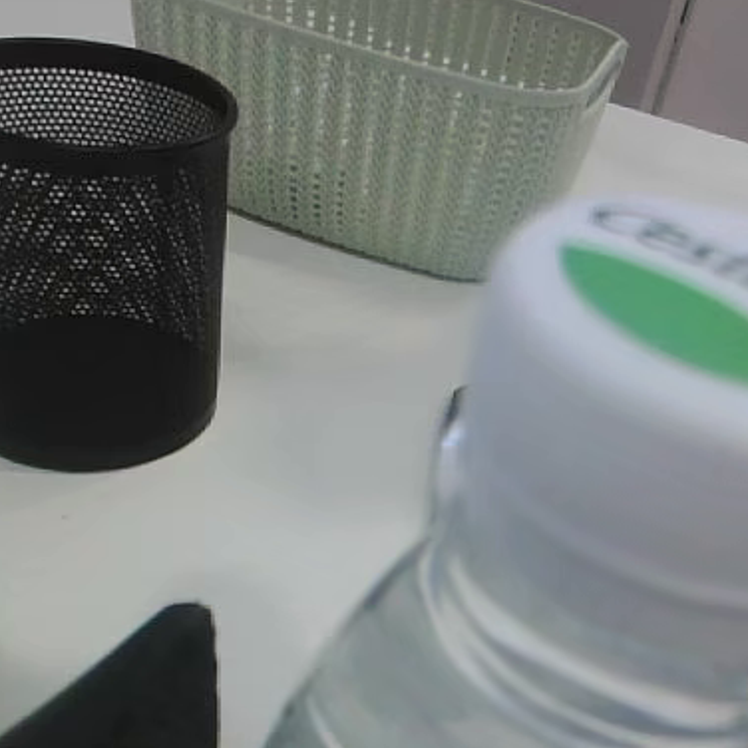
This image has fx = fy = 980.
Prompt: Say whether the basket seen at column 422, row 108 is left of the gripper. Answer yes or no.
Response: yes

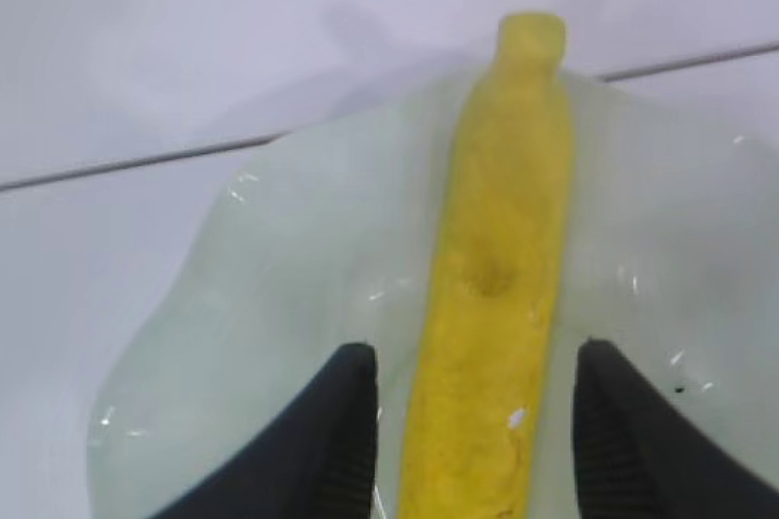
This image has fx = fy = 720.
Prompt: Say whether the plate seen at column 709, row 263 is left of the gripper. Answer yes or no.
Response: no

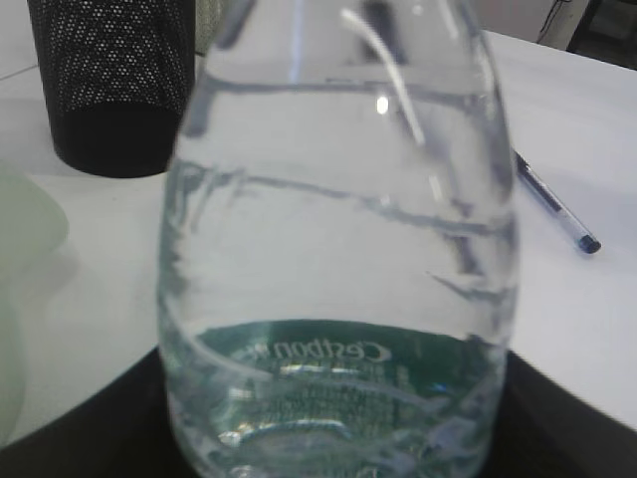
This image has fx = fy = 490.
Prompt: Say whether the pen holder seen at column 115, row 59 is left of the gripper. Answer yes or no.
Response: yes

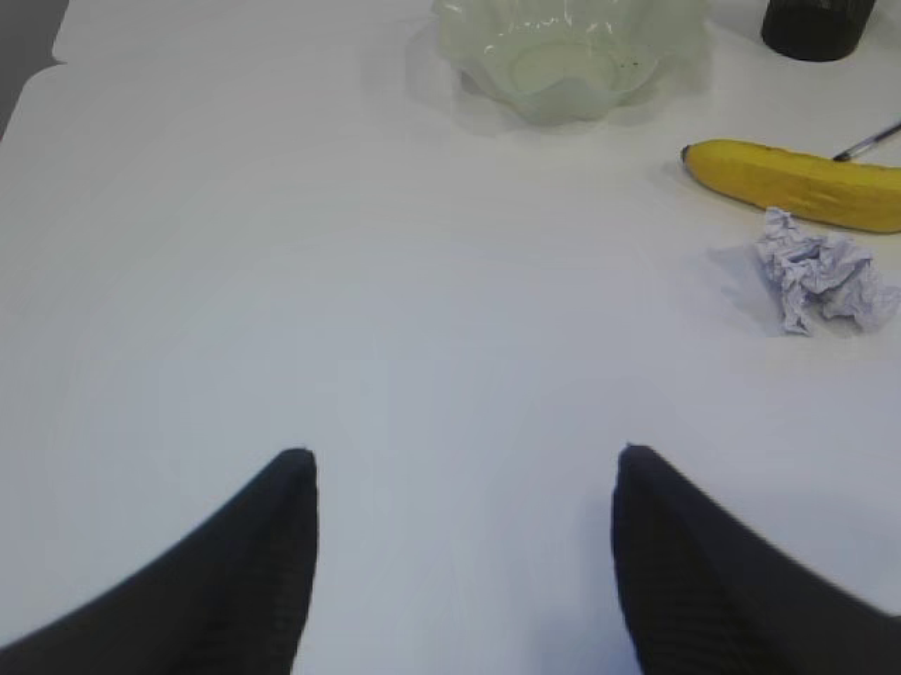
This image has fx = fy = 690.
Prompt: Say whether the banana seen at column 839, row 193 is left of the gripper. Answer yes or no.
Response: no

